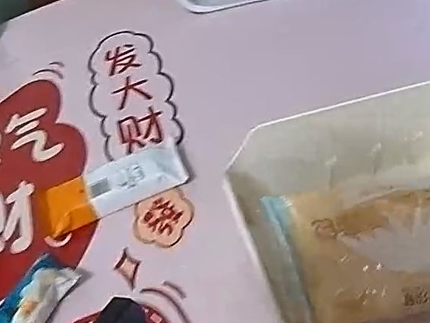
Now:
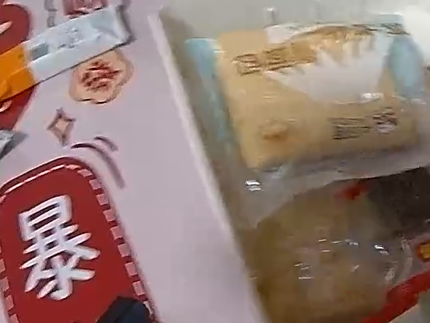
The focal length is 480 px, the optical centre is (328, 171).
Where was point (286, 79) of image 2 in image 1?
[360, 246]
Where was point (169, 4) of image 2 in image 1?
[238, 158]
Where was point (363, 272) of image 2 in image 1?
out of view
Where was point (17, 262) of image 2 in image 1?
out of view
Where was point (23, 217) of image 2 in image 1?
out of view
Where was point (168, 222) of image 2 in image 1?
out of view
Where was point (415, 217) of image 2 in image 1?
out of view
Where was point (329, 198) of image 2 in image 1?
out of view
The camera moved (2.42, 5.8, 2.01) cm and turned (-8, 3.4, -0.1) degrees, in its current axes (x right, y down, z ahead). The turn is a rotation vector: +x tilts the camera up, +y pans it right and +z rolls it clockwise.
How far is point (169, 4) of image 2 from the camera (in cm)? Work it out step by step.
In image 1: (238, 158)
Lens distortion: too large to triangulate
Estimated depth ~ 28.5 cm
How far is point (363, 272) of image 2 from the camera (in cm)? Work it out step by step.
In image 1: out of view, so can't triangulate
Estimated depth ~ 25.2 cm
